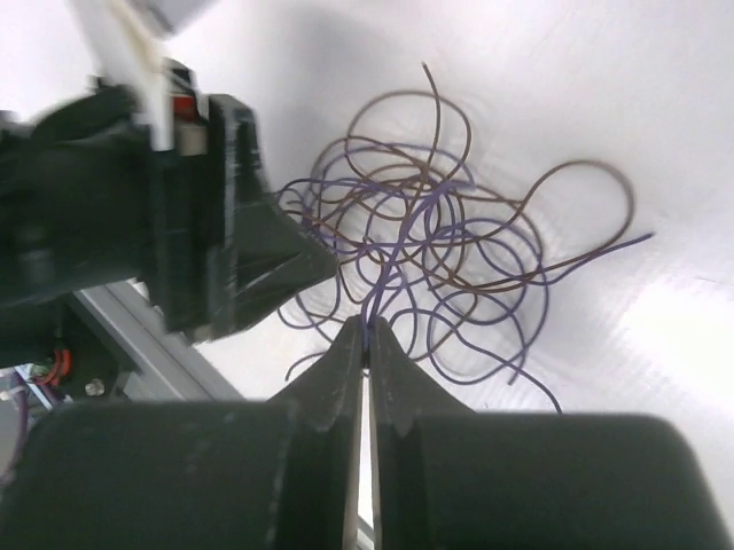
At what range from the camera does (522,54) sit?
0.705 ft

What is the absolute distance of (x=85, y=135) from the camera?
0.499 feet

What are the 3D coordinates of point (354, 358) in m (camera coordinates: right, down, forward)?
(-0.004, 0.020, 0.106)

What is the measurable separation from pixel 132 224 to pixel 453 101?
0.164 m

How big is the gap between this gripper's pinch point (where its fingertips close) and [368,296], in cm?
9.9

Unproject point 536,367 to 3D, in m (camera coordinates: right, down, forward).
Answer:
(0.081, 0.045, 0.216)

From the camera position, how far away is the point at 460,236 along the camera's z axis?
23.0 centimetres

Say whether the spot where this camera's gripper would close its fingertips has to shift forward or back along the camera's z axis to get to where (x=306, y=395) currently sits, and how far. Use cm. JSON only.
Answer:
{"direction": "back", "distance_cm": 6.7}

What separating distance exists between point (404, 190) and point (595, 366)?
129 millimetres

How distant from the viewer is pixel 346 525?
0.071 m

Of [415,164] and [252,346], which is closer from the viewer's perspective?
[415,164]

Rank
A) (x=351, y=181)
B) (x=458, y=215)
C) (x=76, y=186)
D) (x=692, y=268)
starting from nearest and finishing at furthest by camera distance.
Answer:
(x=76, y=186) → (x=692, y=268) → (x=458, y=215) → (x=351, y=181)

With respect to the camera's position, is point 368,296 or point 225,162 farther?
point 368,296

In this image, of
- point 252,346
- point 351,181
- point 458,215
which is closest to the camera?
point 458,215

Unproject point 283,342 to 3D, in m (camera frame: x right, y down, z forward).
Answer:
(-0.055, 0.042, 0.279)

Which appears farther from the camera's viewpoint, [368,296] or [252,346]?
[252,346]

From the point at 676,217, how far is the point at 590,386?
0.084 meters

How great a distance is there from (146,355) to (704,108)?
14.64 inches

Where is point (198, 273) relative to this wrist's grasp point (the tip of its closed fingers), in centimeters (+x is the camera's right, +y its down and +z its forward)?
(-6.5, -1.9, 2.1)

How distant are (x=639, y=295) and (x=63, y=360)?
1.363ft

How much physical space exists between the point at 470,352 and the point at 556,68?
144mm

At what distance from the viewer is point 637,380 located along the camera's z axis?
19.8 cm

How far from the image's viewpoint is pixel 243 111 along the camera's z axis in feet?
0.483

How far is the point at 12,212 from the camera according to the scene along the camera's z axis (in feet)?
0.423

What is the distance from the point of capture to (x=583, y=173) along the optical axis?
0.205 metres

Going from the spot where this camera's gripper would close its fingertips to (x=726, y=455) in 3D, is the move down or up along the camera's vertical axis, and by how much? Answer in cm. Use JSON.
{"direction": "down", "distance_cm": 5.9}

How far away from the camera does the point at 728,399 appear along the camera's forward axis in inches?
7.24
